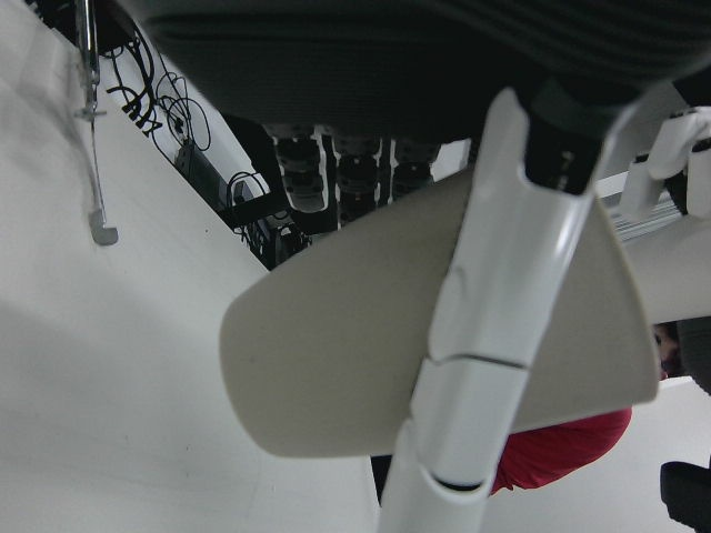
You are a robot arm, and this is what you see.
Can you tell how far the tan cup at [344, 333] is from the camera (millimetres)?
117
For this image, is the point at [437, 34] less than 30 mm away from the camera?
Nope.
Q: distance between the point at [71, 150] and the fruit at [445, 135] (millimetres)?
Fruit not found.
